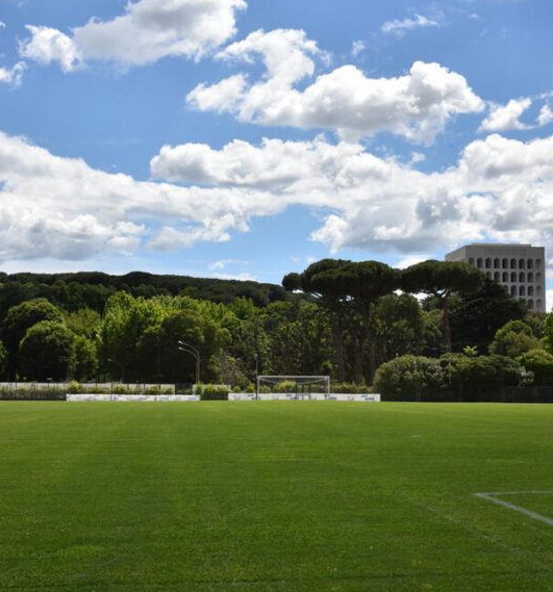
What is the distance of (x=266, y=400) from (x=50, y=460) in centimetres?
5347

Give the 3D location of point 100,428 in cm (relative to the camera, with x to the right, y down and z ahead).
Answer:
(-554, 416, 2237)

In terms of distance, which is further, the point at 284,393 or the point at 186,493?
the point at 284,393

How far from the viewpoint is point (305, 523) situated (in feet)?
25.0

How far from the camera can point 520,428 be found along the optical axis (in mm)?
23089

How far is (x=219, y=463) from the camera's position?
41.9 ft

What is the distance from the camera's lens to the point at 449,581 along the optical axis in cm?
559

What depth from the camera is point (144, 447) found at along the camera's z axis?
1578 cm

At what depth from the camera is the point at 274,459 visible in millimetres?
13536

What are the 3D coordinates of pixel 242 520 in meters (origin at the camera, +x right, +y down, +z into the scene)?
(-0.37, 2.45, 7.75)

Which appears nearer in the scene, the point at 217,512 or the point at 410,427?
the point at 217,512

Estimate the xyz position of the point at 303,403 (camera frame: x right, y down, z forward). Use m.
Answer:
(2.07, 8.21, 54.36)

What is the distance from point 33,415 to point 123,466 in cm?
2002

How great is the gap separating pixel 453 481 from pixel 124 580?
6.50m

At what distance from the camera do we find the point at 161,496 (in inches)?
365

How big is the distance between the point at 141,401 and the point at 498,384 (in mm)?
33228

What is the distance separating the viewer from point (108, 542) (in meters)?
6.81

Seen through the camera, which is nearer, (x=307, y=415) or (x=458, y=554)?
(x=458, y=554)

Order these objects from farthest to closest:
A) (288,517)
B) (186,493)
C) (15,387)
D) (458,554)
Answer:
1. (15,387)
2. (186,493)
3. (288,517)
4. (458,554)

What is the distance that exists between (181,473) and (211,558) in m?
5.35

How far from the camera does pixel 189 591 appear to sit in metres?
5.34

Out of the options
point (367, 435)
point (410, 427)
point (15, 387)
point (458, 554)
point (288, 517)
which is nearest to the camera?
point (458, 554)

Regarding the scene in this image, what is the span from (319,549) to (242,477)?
4636mm
